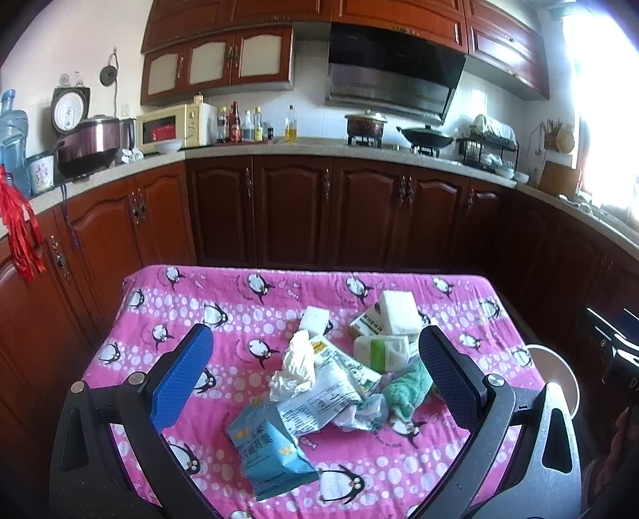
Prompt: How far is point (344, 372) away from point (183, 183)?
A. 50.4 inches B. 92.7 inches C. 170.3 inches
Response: A

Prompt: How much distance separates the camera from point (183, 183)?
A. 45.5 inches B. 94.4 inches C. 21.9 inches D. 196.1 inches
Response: A

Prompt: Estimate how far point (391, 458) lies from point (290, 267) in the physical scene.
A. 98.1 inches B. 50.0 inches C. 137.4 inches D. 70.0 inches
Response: B

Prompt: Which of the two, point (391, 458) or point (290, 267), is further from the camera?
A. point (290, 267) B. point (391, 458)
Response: A

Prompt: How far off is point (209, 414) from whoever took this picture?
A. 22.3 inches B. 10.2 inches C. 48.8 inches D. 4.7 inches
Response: B

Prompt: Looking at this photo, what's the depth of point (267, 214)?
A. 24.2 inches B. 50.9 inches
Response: B

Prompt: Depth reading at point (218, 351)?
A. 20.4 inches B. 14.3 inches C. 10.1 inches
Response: B

